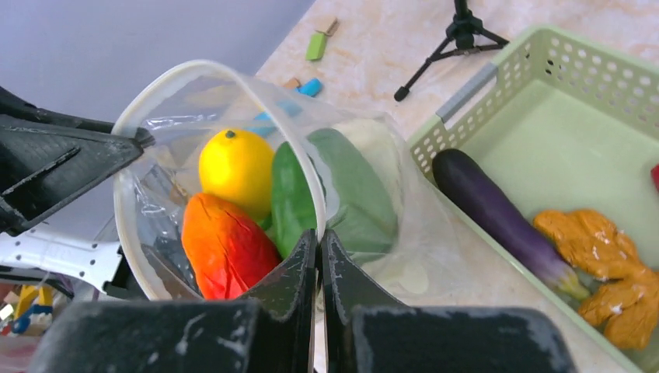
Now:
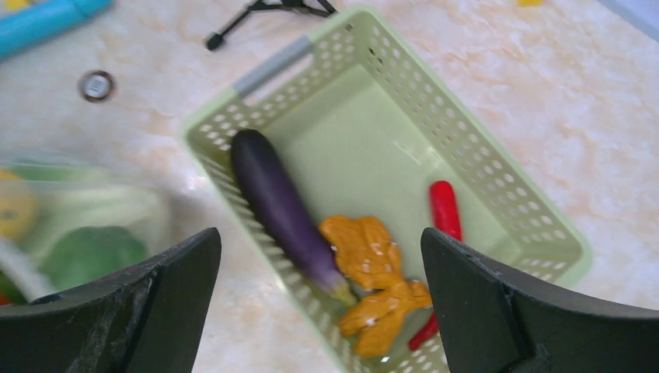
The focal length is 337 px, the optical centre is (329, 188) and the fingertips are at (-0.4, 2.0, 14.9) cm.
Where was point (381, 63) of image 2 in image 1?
[562, 70]
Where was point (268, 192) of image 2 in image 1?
[478, 195]
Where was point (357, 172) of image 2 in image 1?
[557, 171]
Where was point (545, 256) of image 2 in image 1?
out of view
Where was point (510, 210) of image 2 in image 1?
out of view
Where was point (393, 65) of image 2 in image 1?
[578, 67]
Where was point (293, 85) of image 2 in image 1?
[481, 107]
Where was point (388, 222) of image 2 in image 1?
[607, 212]
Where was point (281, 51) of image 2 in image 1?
[472, 79]
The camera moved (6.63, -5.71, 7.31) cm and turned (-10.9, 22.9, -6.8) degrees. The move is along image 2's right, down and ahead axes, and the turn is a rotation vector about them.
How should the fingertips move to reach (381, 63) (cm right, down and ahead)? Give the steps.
Same point in image 1: (562, 70)
Lens distortion: too large to triangulate
Depth ~ 34.4 cm
Right of the camera = (x - centre x) * depth / focal length = (381 - 329) * 34.4 / 337 = 5.3 cm
Down from the camera = (y - centre y) * depth / focal length = (63 - 188) * 34.4 / 337 = -12.8 cm
From the fingertips = (right, down, depth) - fingertips = (5.3, -12.8, 34.4) - (-0.4, 2.0, 14.9) = (5.7, -14.8, 19.5) cm
Would the fingertips close on that exact spot? no
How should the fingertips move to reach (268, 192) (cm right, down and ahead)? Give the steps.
Same point in image 1: (478, 195)
Lens distortion: small
Without the rotation = (478, 195) rotated by (10.9, -22.9, 6.8) degrees = (337, 141)
Disparity in x = 337 - 268 = 69 px
Pixels from centre = 337 - 329 = 8 px
Depth = (focal length * move right - pixels from centre * move ahead) / disparity = (337 * 6.63 - 8 * 7.31) / 69 = (2234.31 - 58.48) / 69 = 2175.83 / 69 = 31.5 cm
Right of the camera = (x - centre x) * depth / focal length = (268 - 329) * 31.5 / 337 = -5.7 cm
Down from the camera = (y - centre y) * depth / focal length = (192 - 188) * 31.5 / 337 = 0.4 cm
From the fingertips = (right, down, depth) - fingertips = (-5.7, 0.4, 31.5) - (-0.4, 2.0, 14.9) = (-5.3, -1.6, 16.6) cm
Would the fingertips close on that exact spot? no
